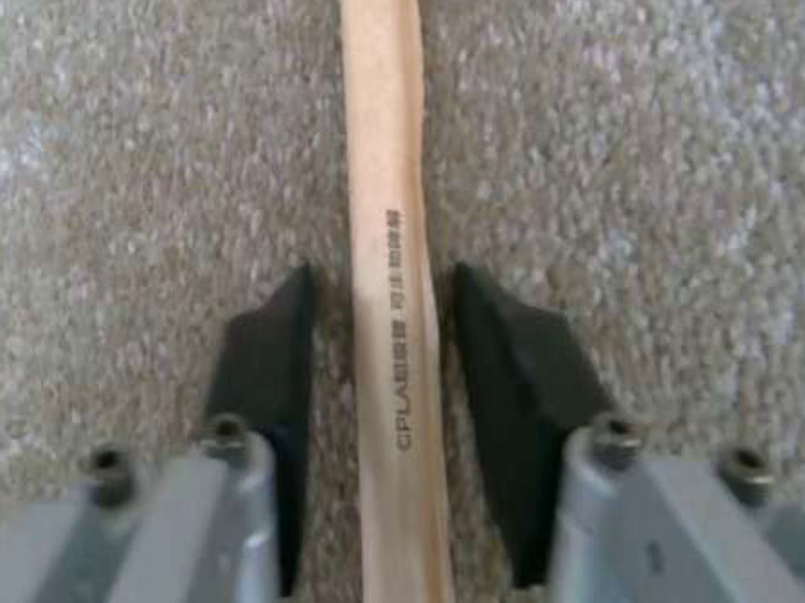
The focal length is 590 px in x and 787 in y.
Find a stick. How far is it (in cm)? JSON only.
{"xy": [387, 183], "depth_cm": 12.1}
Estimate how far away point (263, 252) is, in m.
0.145
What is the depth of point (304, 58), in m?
0.152
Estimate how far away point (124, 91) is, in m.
0.157
